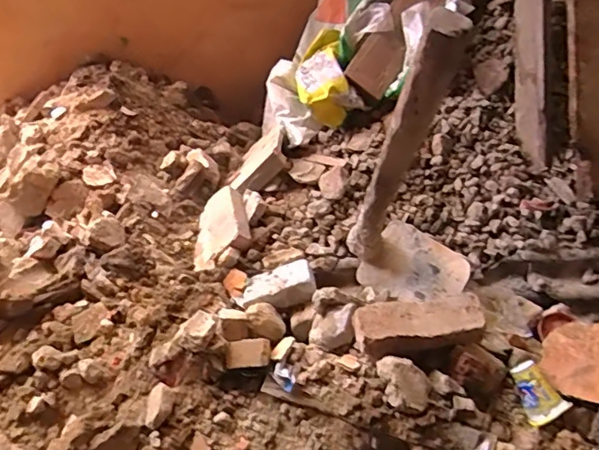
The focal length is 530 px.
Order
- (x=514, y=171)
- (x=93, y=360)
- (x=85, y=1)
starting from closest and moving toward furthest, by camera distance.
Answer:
(x=93, y=360) < (x=514, y=171) < (x=85, y=1)

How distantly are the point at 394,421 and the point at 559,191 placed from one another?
0.58 meters

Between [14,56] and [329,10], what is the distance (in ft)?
2.97

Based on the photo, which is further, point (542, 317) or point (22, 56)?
point (22, 56)

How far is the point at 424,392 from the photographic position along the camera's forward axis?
0.81m

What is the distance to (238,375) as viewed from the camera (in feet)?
2.98

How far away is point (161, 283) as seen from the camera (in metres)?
1.04

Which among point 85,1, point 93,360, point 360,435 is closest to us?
point 360,435

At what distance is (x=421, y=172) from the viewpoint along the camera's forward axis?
44.27 inches

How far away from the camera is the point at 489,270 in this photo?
1038 mm

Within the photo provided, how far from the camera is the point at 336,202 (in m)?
1.11

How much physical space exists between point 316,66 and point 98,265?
0.65 meters

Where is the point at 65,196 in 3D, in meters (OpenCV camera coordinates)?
(-0.528, -0.063, 1.187)

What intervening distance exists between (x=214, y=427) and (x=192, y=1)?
4.121 feet

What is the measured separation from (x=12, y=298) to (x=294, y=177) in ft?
1.99

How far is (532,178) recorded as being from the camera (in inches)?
42.12

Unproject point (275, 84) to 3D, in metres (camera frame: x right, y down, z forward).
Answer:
(-0.059, -0.341, 1.275)

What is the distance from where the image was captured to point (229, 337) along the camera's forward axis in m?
0.92

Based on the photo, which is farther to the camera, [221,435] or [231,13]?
[231,13]

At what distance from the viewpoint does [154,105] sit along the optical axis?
141.1 cm

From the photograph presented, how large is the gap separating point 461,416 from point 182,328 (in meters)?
0.47

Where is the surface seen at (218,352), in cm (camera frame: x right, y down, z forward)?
(-13.9, 21.7, 89.9)
